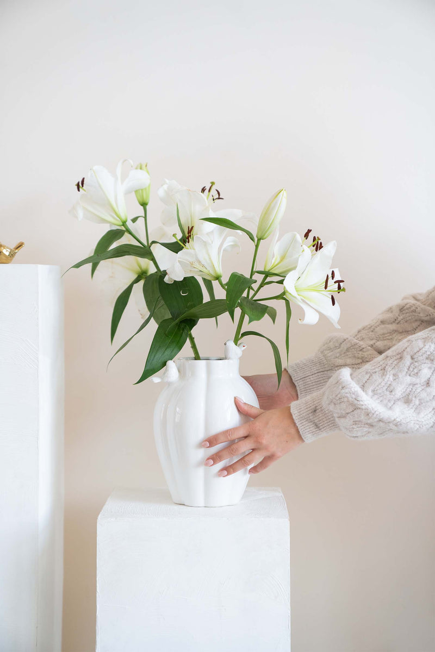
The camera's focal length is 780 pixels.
Next, the distance between the green flower stem at (248,290) and the surface at (272,478). I need it in m. No need to be exact. Return JSON.
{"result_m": 0.5}

The white lily flower at (193,209) is how far from the camera in m? No need to be exact. Return JSON.
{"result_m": 1.3}

what depth is the white ceramic vase at
I need it in m. No need to be exact. Return JSON.
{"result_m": 1.3}

Quick one: the bouquet of white lilies nearer the lens than the surface at (306,502)? Return JSON.
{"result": true}

